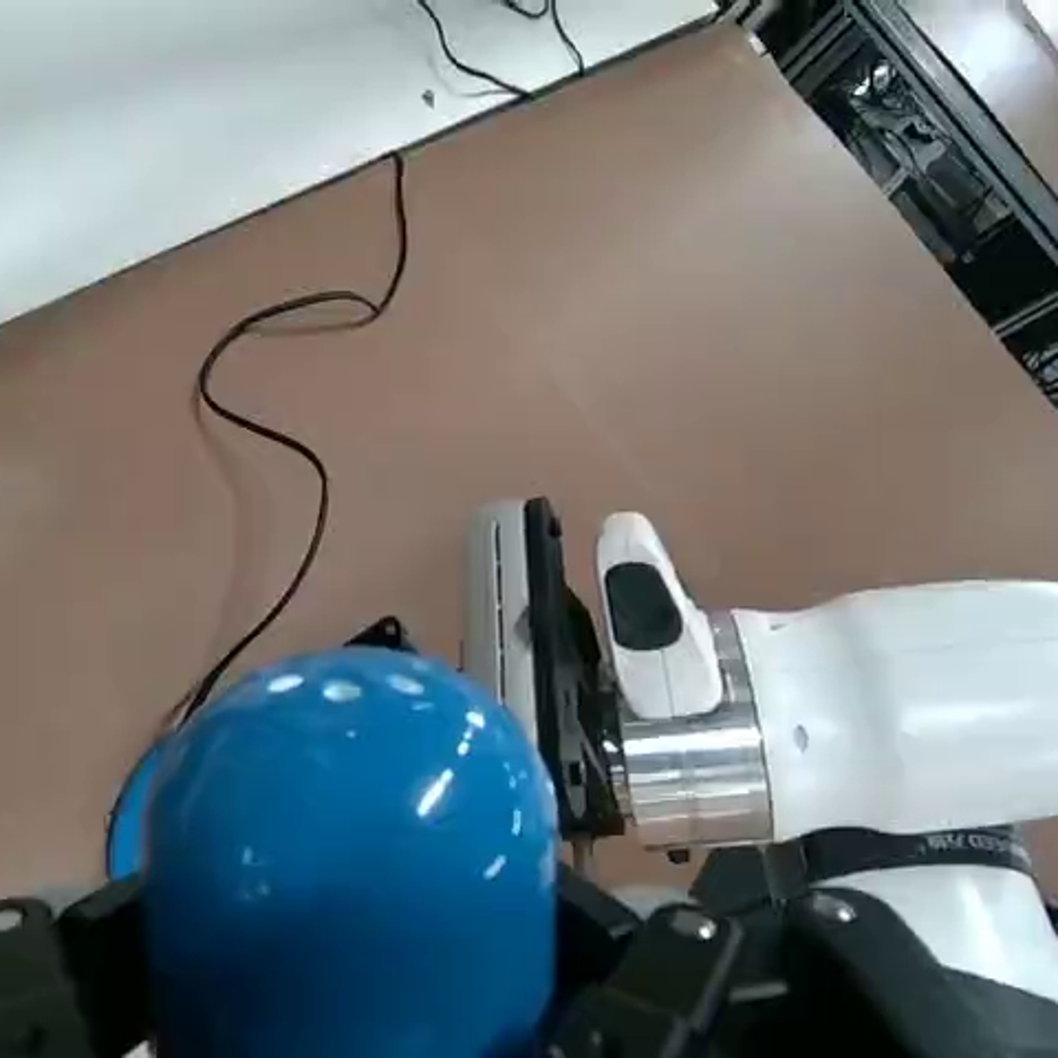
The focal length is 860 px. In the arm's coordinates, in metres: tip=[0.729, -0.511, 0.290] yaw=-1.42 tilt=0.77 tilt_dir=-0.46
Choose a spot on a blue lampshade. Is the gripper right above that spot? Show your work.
Blue lampshade: at (344, 851)
Spot straight below the gripper: (379, 818)
Gap right in the image ≈ -0.025 m
Gap up in the image ≈ -0.012 m
Image right, in the arm's axes = (cos(yaw), sin(yaw)) = (cos(-1.42), sin(-1.42)) = (0.150, -0.989)
Image up, in the arm's axes = (-sin(yaw), cos(yaw)) = (0.989, 0.150)
Move = gap right × image right + gap up × image up = -0.025 × (0.150, -0.989) + (-0.012) × (0.989, 0.150) = (-0.016, 0.023) m
Goal = tip + move = (0.729, -0.511) + (-0.016, 0.023) = (0.713, -0.488) m
Length of the move = √((-0.016)² + 0.023²) = 0.028 m
Lined up (within 0.02 m)? 0.028 ≥ 0.02, so no
